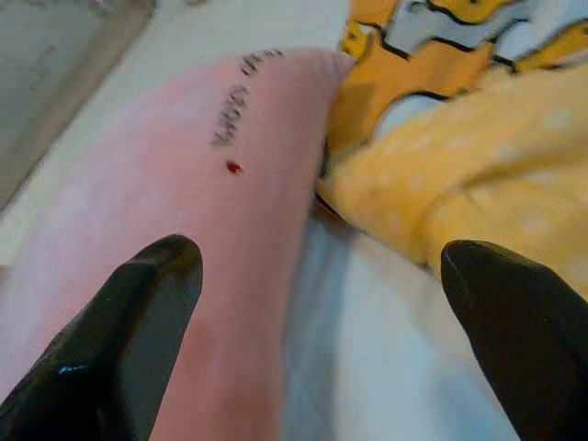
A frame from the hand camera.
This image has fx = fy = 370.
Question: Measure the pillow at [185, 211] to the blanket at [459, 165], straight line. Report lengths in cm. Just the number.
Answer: 15.1

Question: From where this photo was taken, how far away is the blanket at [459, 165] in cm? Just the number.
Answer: 18.7

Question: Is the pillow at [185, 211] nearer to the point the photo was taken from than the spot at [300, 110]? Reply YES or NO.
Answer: YES

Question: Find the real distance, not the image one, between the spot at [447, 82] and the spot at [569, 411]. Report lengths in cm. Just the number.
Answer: 29.3

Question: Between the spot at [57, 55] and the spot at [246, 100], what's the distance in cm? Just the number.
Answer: 97.4

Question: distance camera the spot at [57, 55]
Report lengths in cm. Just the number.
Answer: 97.5

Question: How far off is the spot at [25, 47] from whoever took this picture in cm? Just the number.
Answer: 93.0

